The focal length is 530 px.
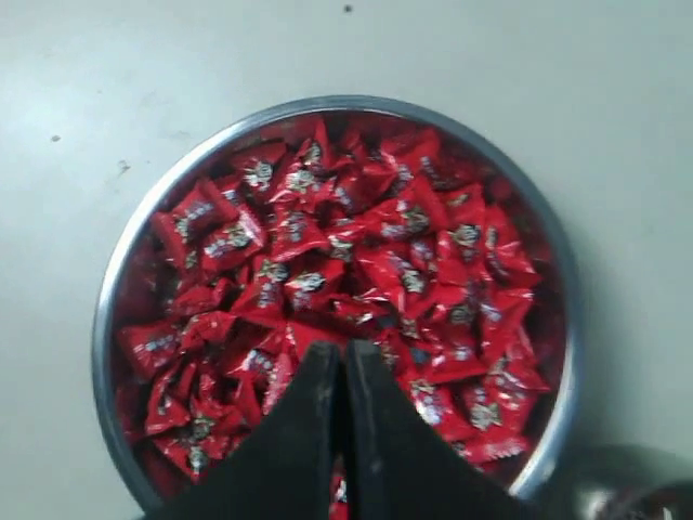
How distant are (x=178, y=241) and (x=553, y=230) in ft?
0.60

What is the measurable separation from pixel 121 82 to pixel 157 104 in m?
0.03

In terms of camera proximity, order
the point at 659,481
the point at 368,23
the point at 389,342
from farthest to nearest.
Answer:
1. the point at 368,23
2. the point at 389,342
3. the point at 659,481

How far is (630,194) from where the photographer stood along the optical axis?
0.28 metres

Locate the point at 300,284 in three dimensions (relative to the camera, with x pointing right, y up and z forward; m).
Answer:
(-0.022, -0.023, 0.267)

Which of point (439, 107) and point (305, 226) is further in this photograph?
point (439, 107)

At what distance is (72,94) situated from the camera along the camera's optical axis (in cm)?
33.2

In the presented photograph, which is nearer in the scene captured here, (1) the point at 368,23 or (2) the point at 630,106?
(2) the point at 630,106

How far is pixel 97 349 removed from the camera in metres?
0.26

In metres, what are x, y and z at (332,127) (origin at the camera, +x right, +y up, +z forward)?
(-0.006, 0.058, 0.281)

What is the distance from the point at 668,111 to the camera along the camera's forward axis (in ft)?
0.95

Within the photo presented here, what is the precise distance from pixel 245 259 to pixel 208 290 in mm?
25

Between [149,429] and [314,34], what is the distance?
0.775ft

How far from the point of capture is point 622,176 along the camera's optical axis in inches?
11.29

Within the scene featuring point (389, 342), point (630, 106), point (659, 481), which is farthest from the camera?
point (630, 106)

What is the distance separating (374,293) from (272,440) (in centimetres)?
19.8

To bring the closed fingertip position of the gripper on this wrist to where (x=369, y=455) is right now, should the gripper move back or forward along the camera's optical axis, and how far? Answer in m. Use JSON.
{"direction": "back", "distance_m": 0.047}

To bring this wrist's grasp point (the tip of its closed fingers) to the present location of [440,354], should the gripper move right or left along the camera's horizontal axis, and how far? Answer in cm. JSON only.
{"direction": "right", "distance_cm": 4.7}

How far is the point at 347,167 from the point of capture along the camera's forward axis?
27.5 cm

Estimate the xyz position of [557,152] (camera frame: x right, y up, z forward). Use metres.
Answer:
(0.116, 0.047, 0.293)

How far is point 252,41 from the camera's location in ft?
1.07

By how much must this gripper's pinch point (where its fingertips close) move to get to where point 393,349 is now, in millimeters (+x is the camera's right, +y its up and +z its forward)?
(25, -25, 150)

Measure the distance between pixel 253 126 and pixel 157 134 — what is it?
0.08 metres

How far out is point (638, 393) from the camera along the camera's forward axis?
267 mm

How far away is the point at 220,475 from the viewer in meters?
0.07

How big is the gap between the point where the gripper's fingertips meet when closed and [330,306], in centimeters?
14.7

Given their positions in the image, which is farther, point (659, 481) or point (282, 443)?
point (659, 481)
